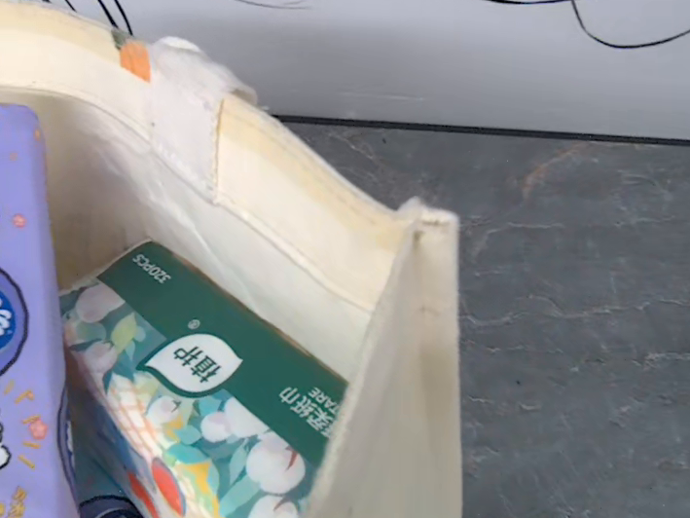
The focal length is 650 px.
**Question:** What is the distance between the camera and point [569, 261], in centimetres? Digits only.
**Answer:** 49.4

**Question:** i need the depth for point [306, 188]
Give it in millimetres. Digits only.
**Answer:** 181

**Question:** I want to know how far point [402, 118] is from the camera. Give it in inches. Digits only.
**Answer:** 23.3

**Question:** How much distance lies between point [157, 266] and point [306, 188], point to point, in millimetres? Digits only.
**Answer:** 87

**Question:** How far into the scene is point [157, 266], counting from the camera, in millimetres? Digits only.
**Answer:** 240

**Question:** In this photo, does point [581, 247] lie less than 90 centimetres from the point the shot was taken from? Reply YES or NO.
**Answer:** YES

